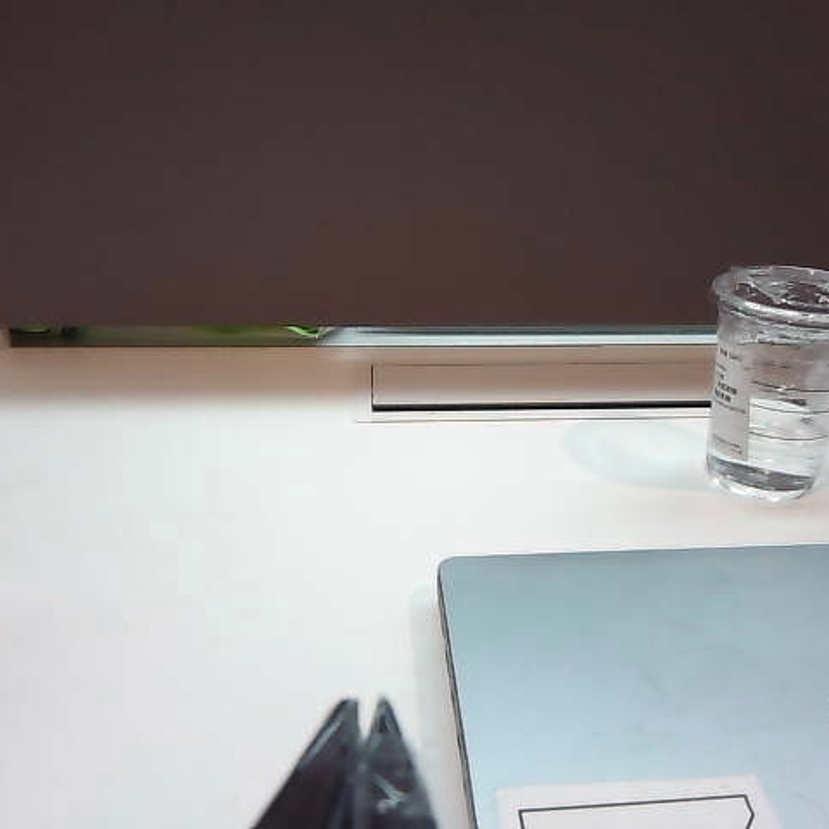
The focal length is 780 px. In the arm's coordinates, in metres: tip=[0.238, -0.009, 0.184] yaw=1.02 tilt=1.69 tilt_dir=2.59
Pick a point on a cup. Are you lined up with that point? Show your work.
Cup: pixel (797, 327)
Spot straight below the gripper: below the picture
Error right in the picture ≈ 0.196 m
Error up in the picture ≈ 0.331 m
Picture right, in the arm's axes = (cos(yaw), sin(yaw)) = (cos(1.02), sin(1.02)) = (0.523, 0.852)
Picture up, in the arm's axes = (-sin(yaw), cos(yaw)) = (-0.852, 0.523)
Move = error right × picture right + error up × picture up = 0.196 × (0.523, 0.852) + 0.331 × (-0.852, 0.523) = (-0.180, 0.340) m
Target = tip + move = (0.238, -0.009) + (-0.180, 0.340) = (0.058, 0.331) m
Distance to move = √((-0.180)² + 0.340²) = 0.385 m
Lined up (within 0.02 m)? 0.385 ≥ 0.02, so no
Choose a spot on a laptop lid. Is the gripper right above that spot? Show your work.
Laptop lid: pixel (812, 669)
Spot straight below the gripper: below the picture
Error right in the picture ≈ 0.158 m
Error up in the picture ≈ 0.182 m
Picture right, in the arm's axes = (cos(yaw), sin(yaw)) = (cos(1.02), sin(1.02)) = (0.523, 0.852)
Picture up, in the arm's axes = (-sin(yaw), cos(yaw)) = (-0.852, 0.523)
Move = error right × picture right + error up × picture up = 0.158 × (0.523, 0.852) + 0.182 × (-0.852, 0.523) = (-0.072, 0.230) m
Target = tip + move = (0.238, -0.009) + (-0.072, 0.230) = (0.166, 0.221) m
Distance to move = √((-0.072)² + 0.230²) = 0.241 m
Lined up (within 0.02 m)? 0.241 ≥ 0.02, so no
